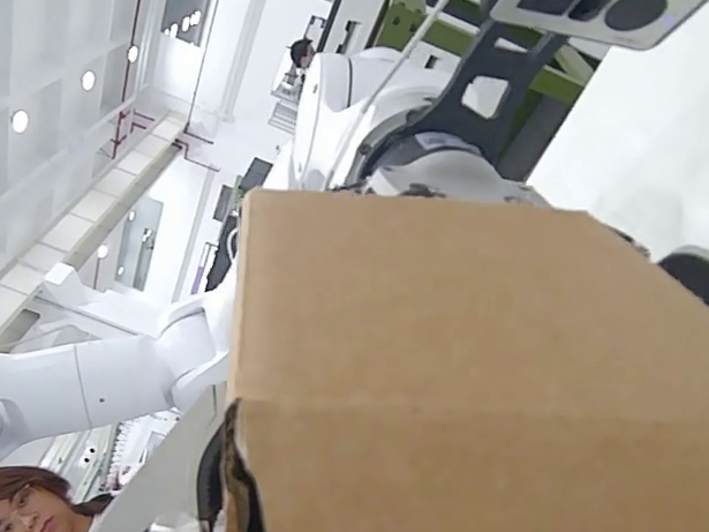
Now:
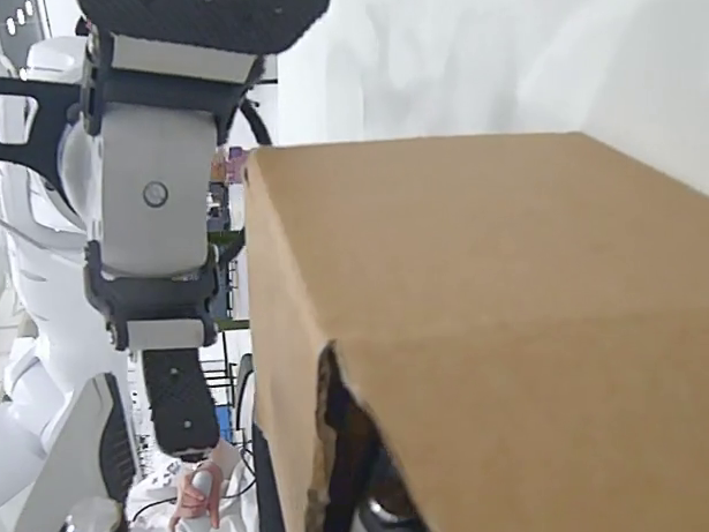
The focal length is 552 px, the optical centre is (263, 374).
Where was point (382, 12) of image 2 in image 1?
out of view
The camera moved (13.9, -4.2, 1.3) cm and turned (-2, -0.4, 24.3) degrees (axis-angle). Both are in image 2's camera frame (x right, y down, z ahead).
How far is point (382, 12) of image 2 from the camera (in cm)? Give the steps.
Match in image 1: out of view, so can't triangulate
Estimated depth: about 24.5 cm
